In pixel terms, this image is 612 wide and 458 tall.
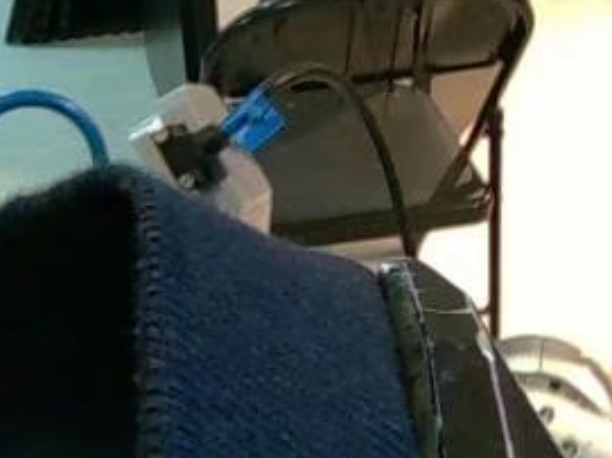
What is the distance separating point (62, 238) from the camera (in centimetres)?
8.6

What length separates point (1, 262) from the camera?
0.09 m

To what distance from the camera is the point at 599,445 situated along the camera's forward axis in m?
0.29

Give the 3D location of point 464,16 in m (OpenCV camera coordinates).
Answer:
(0.165, -0.223, 0.955)

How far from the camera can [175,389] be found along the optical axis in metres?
0.07

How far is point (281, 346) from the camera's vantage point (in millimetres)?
74

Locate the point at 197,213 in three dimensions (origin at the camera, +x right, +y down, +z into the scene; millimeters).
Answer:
(-9, -1, 79)

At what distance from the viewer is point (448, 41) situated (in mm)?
974

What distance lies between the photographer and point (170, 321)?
2.74 inches

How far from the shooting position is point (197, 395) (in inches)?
2.66

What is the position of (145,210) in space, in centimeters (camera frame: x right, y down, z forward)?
(-1.3, -0.2, 7.6)

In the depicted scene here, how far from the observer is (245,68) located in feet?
3.18

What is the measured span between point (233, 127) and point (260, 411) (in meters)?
0.26
